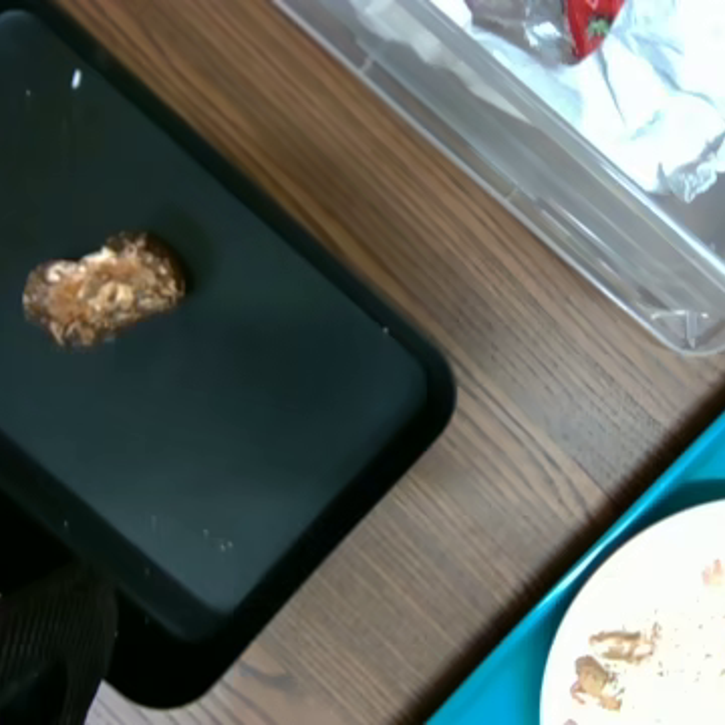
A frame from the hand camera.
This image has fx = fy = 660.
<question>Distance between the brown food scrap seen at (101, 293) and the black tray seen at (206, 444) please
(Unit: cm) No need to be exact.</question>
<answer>8</answer>
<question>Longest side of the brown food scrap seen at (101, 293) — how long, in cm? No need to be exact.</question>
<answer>7</answer>
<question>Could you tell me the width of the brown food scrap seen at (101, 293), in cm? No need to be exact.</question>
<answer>3</answer>
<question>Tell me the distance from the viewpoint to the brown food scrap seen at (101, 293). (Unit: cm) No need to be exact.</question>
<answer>27</answer>
